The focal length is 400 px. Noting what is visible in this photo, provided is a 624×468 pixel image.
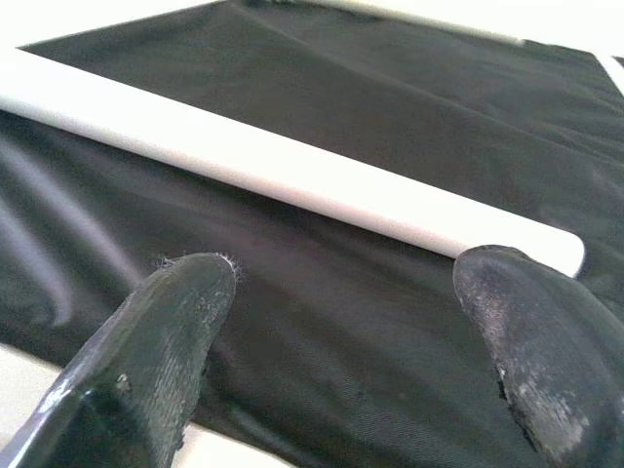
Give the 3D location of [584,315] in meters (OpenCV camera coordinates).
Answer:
(0.044, 0.014, 0.064)

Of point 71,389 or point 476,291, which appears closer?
point 71,389

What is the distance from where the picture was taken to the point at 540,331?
6.8 cm

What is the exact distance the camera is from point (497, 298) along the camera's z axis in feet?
0.27

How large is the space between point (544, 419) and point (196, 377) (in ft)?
0.20

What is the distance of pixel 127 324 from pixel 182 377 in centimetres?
1.4

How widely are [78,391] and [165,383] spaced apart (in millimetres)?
14

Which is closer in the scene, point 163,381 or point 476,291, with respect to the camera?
point 163,381

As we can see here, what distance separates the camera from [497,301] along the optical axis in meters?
0.08

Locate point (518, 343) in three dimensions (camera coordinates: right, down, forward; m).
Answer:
(0.039, 0.022, 0.074)

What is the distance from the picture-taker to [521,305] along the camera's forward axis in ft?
0.24

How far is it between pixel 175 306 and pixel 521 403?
0.214ft

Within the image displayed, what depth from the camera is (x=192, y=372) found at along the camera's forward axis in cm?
7.4

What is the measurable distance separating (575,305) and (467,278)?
3.0 centimetres

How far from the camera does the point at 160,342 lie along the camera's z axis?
6.5cm

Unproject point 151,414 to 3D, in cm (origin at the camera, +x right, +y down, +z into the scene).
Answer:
(-2.5, 3.0, 6.2)

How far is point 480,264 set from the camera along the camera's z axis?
8.9 centimetres

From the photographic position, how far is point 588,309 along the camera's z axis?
0.07 metres

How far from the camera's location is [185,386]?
2.80 inches
